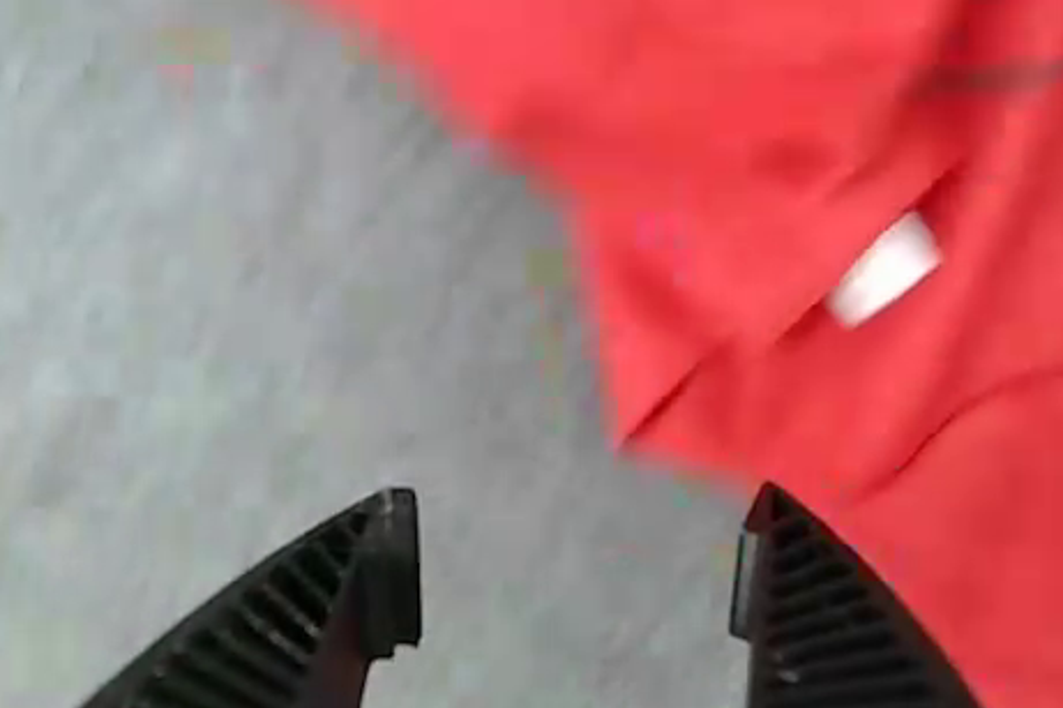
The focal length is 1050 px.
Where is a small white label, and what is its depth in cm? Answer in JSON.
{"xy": [884, 266], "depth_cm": 22.8}
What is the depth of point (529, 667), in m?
0.229
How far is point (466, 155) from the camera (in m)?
0.232
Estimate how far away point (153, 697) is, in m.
0.091
